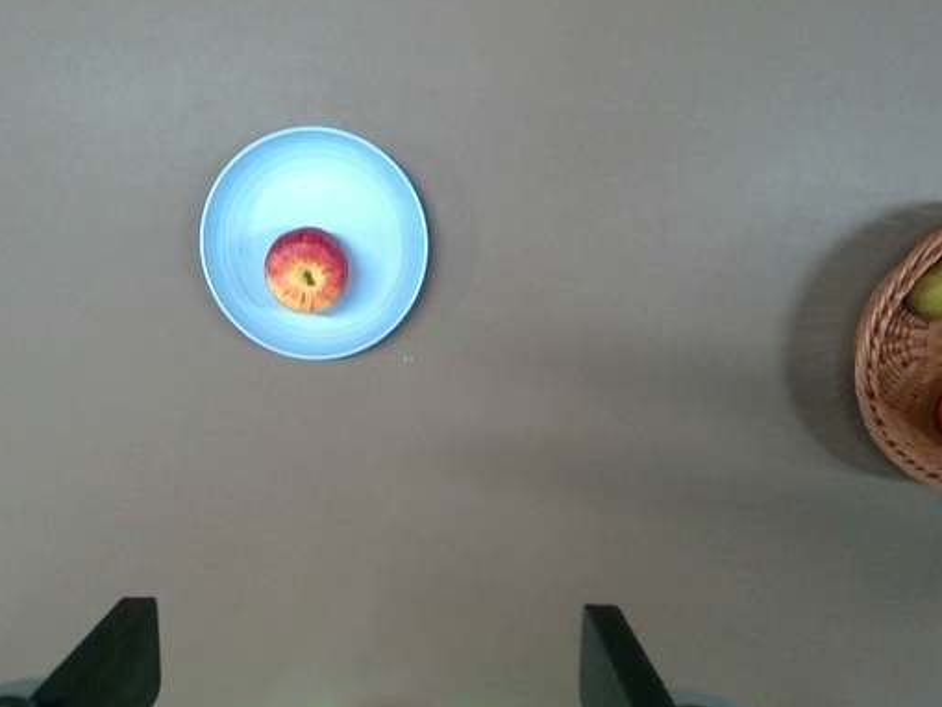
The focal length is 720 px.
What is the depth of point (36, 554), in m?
0.724
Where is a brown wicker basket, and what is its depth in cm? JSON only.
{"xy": [911, 358], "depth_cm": 62.1}
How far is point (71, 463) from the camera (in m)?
0.701
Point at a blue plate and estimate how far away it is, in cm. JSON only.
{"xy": [319, 176], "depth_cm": 62.8}
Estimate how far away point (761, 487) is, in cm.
67.7
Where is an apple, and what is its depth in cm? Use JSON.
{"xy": [306, 269], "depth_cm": 58.9}
